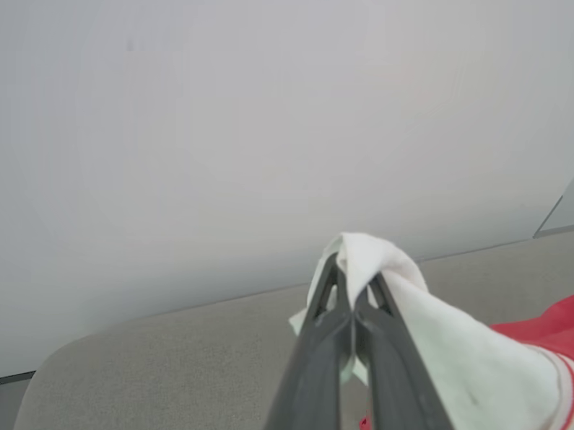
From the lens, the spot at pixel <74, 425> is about 46.8 centimeters away.
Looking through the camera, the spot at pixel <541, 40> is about 39.6 centimeters away.
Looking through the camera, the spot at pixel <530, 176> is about 58.5 centimeters away.
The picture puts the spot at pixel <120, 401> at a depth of 47.9 centimeters.
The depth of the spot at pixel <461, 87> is 44.0 centimeters.
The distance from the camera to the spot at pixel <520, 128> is 50.0 centimeters.
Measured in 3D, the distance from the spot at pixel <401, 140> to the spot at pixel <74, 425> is 55.2 centimeters.
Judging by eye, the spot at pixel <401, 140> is 49.6 centimeters from the camera.
